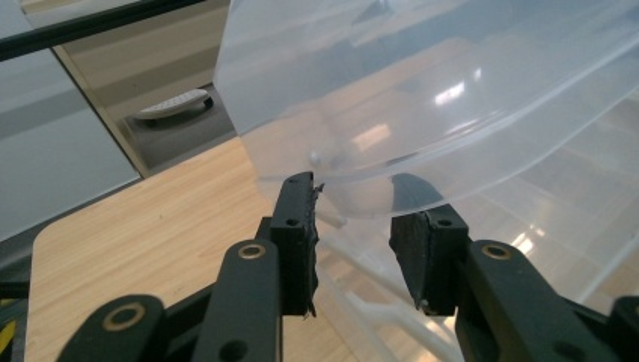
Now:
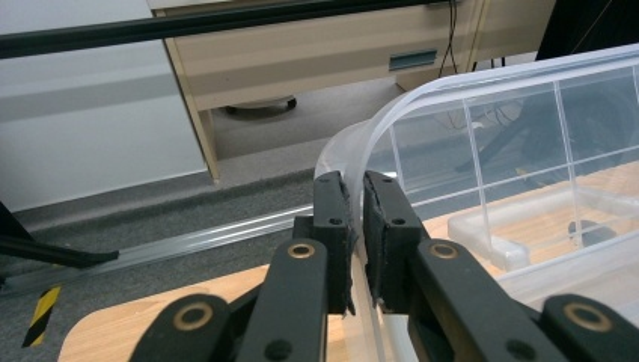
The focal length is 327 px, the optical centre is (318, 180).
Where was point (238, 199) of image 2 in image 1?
hidden
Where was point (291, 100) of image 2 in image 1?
[207, 99]
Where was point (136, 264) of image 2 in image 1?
hidden
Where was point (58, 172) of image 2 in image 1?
out of view
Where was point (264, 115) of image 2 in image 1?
[184, 119]
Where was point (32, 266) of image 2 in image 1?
out of view
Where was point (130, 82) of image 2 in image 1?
[35, 105]
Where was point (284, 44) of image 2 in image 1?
[179, 41]
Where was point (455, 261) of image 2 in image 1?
on the gripper
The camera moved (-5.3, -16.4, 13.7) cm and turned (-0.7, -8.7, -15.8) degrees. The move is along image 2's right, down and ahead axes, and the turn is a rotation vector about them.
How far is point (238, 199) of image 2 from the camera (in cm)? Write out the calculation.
Same point in image 1: hidden, so can't triangulate
Estimated depth: about 129.8 cm
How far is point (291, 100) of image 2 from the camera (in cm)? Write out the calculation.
Same point in image 1: (207, 99)
Lens distortion: small
Corrected for the turn = (207, 99) rotated by (0.7, 8.7, 15.8) degrees = (285, 78)
Parallax in y = 78 - 100 = -22 px
Pixels from centre = 78 - 180 = -102 px
Depth = (focal length * move down - pixels from centre * move ahead) / parallax = (327 * (-16.4) - (-102) * 13.7) / (-22) = (-5362.8 - (-1397.4)) / (-22) = -3965.4 / (-22) = 180.2 cm
